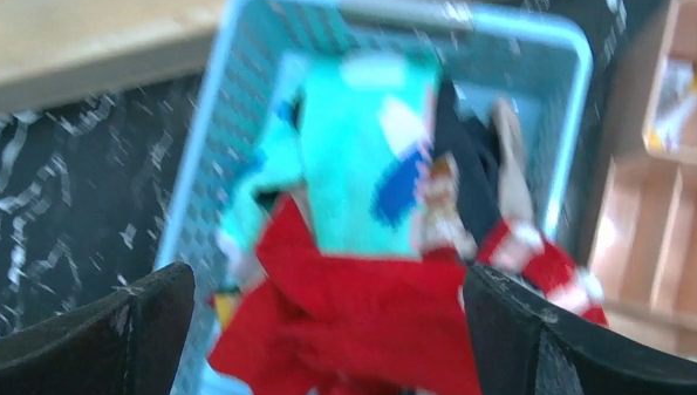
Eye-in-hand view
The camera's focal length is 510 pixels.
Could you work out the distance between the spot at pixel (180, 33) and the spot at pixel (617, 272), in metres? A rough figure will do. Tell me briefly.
Roughly 0.33 m.

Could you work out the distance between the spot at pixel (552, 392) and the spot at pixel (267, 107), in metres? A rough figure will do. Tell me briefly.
Roughly 0.32 m.

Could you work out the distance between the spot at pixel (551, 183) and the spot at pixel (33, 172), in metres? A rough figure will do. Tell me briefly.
Roughly 0.40 m.

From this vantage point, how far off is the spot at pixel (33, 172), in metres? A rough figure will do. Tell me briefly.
It's roughly 0.42 m from the lens.

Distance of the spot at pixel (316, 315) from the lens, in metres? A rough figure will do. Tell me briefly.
About 0.29 m.

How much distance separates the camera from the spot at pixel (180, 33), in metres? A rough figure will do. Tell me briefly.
Looks like 0.35 m.

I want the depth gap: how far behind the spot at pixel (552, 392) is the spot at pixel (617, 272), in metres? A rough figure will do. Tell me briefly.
Roughly 0.23 m farther from the camera.

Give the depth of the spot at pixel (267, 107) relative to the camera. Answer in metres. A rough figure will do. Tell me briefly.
It's 0.37 m away.

